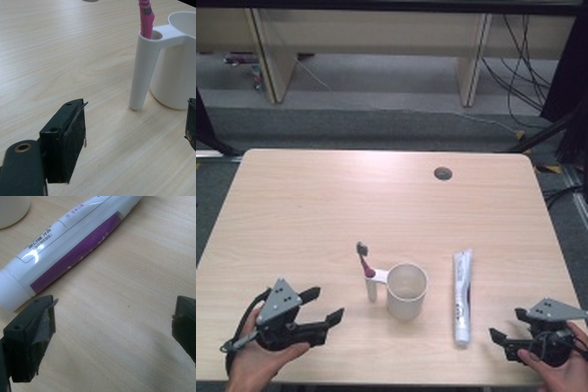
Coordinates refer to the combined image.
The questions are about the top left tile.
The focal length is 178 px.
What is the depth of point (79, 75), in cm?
25.6
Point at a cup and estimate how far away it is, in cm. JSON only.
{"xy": [194, 61], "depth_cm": 17.5}
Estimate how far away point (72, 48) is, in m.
0.301
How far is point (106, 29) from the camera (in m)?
0.369
